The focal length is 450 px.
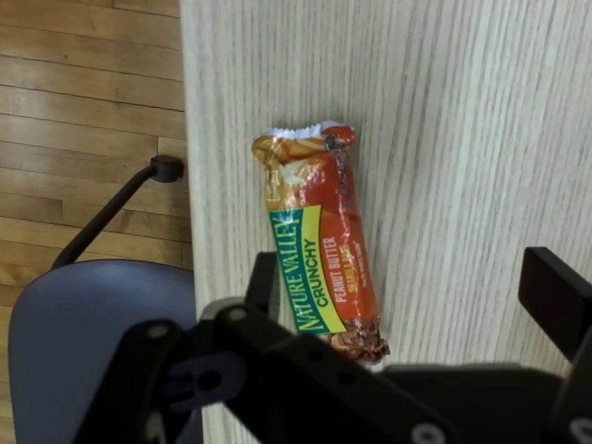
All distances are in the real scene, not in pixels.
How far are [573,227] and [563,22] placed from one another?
96 millimetres

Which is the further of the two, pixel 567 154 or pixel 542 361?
pixel 542 361

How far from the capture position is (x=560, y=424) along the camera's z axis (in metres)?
0.07

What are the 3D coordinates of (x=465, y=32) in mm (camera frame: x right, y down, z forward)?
(74, -82, 191)

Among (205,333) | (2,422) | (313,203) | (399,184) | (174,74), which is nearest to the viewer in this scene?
(205,333)

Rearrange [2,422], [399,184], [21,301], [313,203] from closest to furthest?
[313,203] < [399,184] < [21,301] < [2,422]

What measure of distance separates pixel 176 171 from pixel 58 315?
43.5cm

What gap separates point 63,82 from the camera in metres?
0.93

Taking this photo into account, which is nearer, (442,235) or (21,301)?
(442,235)

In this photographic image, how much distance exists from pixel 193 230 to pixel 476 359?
0.17m

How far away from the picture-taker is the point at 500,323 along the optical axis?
0.24m

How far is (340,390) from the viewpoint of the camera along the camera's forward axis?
0.08 metres

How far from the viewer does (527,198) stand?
21.4 cm

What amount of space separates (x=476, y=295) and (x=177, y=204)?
85.4cm

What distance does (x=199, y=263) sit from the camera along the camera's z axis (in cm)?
23.8

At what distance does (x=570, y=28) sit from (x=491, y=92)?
40 mm

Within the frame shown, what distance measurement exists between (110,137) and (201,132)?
0.83 m

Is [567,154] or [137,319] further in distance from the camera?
[137,319]

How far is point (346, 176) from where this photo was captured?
0.634ft

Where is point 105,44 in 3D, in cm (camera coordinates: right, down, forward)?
(-37.1, -34.6, 89.2)

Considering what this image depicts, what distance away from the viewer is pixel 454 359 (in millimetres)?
249

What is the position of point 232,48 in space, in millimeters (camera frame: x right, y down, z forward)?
(-28, -77, 200)

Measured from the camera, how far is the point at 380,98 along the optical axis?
20.3cm
